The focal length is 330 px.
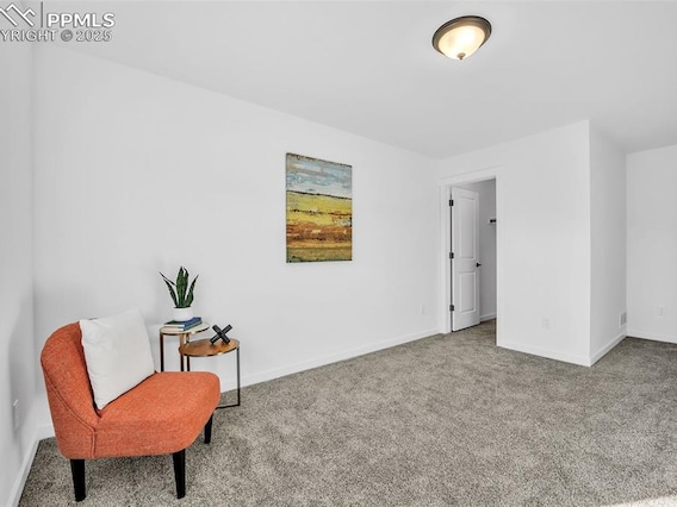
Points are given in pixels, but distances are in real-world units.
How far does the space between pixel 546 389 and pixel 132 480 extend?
2.90m

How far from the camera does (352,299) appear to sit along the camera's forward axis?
3640 millimetres

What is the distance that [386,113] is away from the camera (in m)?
3.12

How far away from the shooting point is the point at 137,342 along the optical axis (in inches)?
73.6

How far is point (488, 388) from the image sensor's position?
2744 mm

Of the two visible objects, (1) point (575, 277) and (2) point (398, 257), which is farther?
(2) point (398, 257)

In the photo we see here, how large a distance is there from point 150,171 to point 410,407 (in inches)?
100

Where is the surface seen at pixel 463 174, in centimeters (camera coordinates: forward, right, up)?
(430, 162, 103)

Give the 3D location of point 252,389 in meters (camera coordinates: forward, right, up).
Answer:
(2.78, -0.71, -1.13)

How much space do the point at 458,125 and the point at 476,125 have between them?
0.60ft

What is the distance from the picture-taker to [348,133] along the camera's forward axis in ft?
11.8

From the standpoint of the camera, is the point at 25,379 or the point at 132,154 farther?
the point at 132,154

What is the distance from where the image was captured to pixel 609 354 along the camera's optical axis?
3585 millimetres

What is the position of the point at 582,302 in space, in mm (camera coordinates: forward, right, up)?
(3269, 2434, -492)

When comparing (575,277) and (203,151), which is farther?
(575,277)

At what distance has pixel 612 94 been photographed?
8.82ft

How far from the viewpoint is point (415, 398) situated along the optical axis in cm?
259

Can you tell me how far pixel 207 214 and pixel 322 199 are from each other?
1.14 metres

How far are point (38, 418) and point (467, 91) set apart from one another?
375cm

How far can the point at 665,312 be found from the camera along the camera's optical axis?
4.07 m

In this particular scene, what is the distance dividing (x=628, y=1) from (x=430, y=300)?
3.43 m

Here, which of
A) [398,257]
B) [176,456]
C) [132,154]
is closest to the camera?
[176,456]

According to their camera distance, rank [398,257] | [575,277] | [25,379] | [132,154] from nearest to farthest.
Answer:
1. [25,379]
2. [132,154]
3. [575,277]
4. [398,257]
